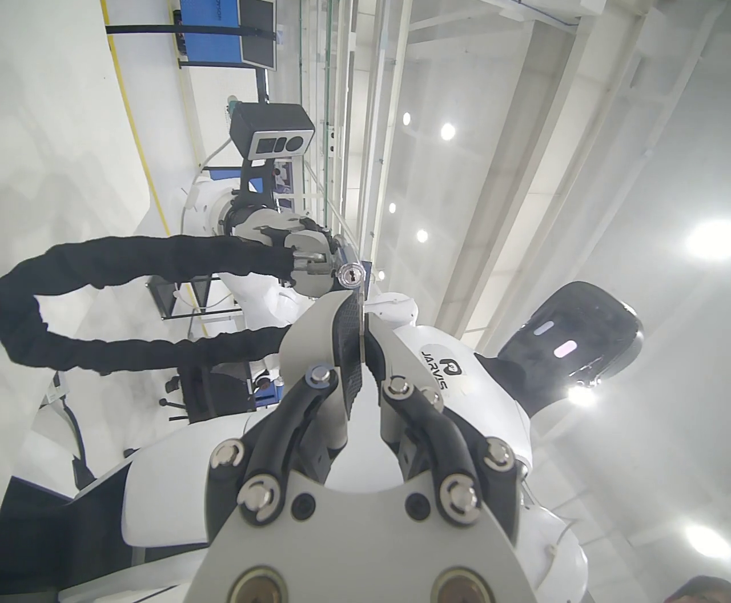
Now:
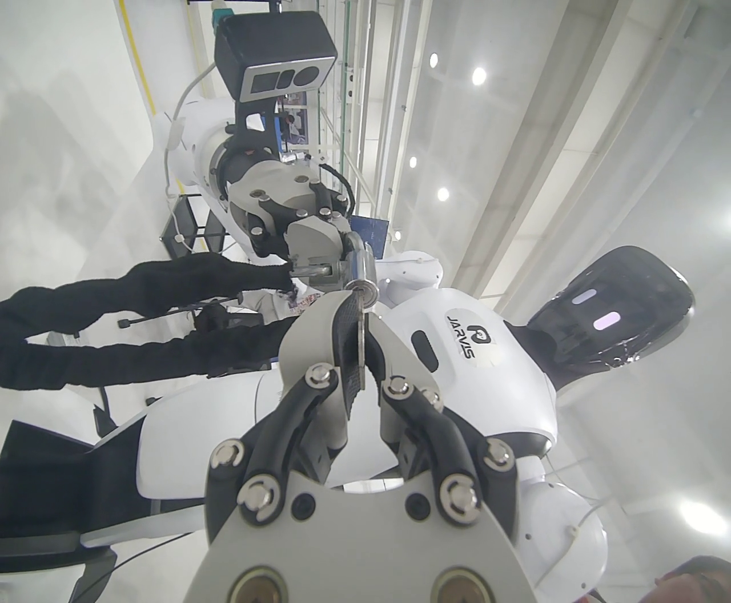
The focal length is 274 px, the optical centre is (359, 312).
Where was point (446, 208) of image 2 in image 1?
[425, 249]
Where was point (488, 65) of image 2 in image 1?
[455, 122]
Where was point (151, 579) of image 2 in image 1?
out of view
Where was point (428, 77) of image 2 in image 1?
[402, 134]
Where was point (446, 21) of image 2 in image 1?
[416, 86]
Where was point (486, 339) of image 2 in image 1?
[457, 371]
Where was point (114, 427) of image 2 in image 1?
[93, 479]
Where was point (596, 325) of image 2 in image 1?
[556, 353]
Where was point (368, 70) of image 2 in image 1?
[347, 128]
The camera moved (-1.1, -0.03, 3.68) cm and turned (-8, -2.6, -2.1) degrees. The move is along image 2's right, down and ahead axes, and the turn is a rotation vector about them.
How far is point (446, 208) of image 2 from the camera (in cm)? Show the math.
Match in image 1: (425, 249)
Lens distortion: small
With the camera's turn undone = (425, 249) rotated by (8, 2.6, 2.1) degrees = (445, 209)
Parallax in x = 445 - 446 = -1 px, too small to triangulate
Depth by eye ≈ 432.7 cm
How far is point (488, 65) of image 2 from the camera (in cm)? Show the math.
Match in image 1: (455, 122)
Lens distortion: too large to triangulate
Depth by eye ≈ 311.3 cm
